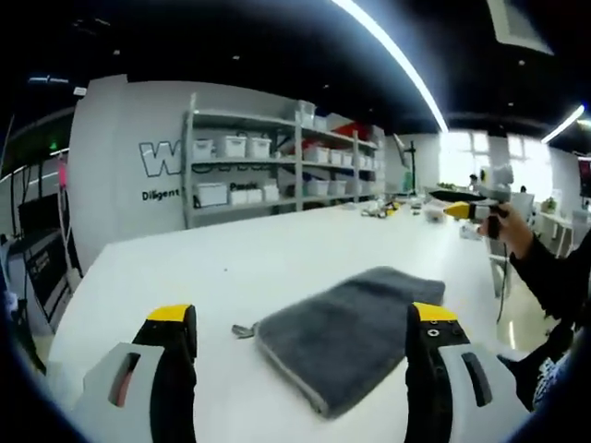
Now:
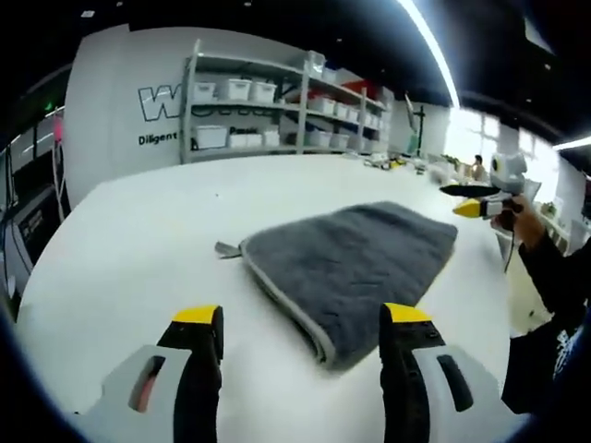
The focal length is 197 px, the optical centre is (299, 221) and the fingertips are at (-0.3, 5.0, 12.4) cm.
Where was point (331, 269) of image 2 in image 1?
[327, 346]
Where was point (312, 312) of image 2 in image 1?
[312, 382]
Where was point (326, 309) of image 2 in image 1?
[322, 379]
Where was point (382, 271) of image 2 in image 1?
[370, 343]
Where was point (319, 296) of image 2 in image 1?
[317, 369]
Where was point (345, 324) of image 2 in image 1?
[336, 390]
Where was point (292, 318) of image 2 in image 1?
[297, 386]
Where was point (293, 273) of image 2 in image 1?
[296, 352]
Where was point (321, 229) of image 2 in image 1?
[319, 310]
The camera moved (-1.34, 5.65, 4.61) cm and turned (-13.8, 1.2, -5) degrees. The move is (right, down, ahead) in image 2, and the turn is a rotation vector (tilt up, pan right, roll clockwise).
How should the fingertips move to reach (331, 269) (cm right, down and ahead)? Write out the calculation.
Match in image 1: (327, 346)
Lens distortion: too large to triangulate
Depth by eye ≈ 18.8 cm
Right of the camera ≈ 3.2 cm
Down from the camera ≈ 4.8 cm
Offset = (right, down, depth) - fingertips = (3.2, 4.8, 18.8) - (-0.3, 5.0, 12.4) = (3.5, -0.2, 6.4) cm
Between the fingers? no
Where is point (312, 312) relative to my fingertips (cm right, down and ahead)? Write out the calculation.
Match in image 1: (312, 382)
Lens distortion: too large to triangulate
Depth by eye ≈ 13.8 cm
Right of the camera ≈ 1.0 cm
Down from the camera ≈ 6.9 cm
Offset = (right, down, depth) - fingertips = (1.0, 6.9, 13.8) - (-0.3, 5.0, 12.4) = (1.3, 1.9, 1.4) cm
Between the fingers? no
